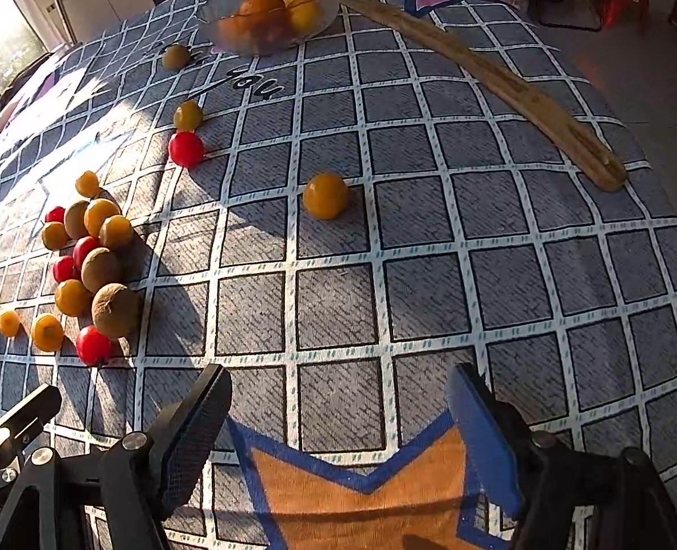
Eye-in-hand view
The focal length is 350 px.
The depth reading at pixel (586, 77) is 18.9cm.
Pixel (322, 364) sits 14.2cm from the camera.
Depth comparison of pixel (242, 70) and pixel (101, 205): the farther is pixel (242, 70).
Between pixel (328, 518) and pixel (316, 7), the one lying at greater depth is pixel (316, 7).
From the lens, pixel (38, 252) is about 20.6cm away.
